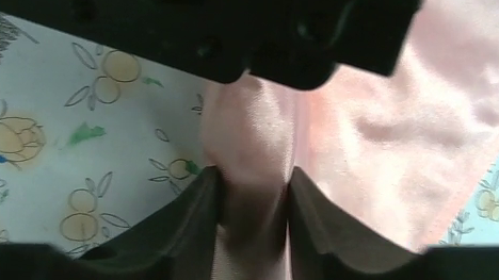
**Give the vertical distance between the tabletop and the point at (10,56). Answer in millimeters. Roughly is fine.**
0

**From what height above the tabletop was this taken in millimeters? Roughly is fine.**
155

